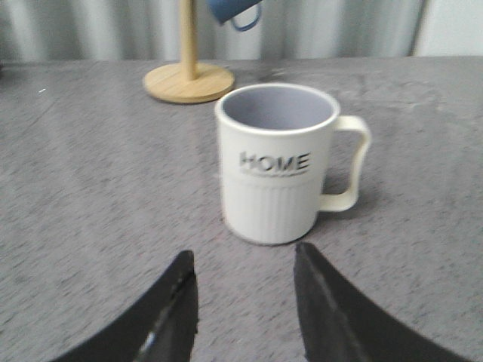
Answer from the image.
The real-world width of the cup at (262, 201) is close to 10.5 cm.
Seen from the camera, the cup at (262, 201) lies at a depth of 25.8 cm.
